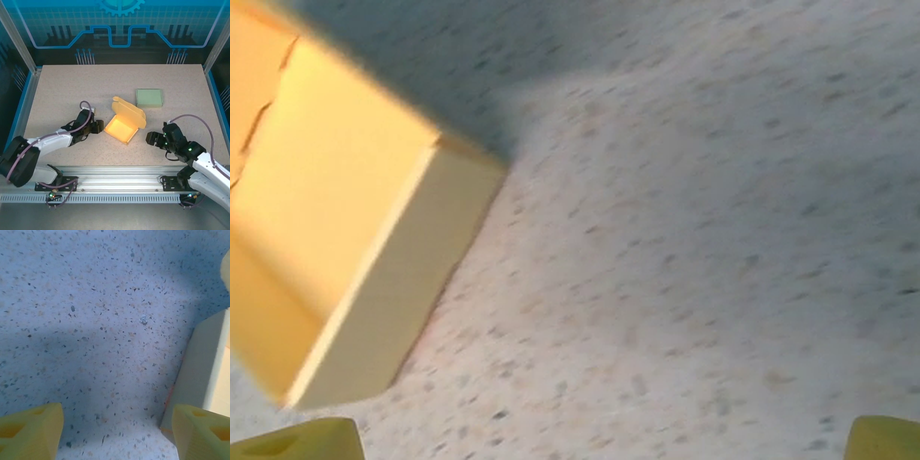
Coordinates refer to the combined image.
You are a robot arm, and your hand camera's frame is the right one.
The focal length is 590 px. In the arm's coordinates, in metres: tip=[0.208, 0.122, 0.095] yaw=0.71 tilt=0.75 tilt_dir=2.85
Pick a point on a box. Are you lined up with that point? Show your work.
Box: at (308, 232)
Where the gripper would land if lowered vertically: (734, 388)
Gap right in the picture ≈ -0.187 m
Gap up in the picture ≈ 0.060 m
Picture right, in the arm's axes = (cos(yaw), sin(yaw)) = (cos(0.71), sin(0.71)) = (0.758, 0.652)
Picture up, in the arm's axes = (-sin(yaw), cos(yaw)) = (-0.652, 0.758)
Move = gap right × picture right + gap up × picture up = -0.187 × (0.758, 0.652) + 0.060 × (-0.652, 0.758) = (-0.181, -0.076) m
New position = tip + move = (0.208, 0.122) + (-0.181, -0.076) = (0.027, 0.046) m
Length of the move = √((-0.181)² + (-0.076)²) = 0.196 m
Lined up (within 0.02 m)? 0.196 ≥ 0.02, so no
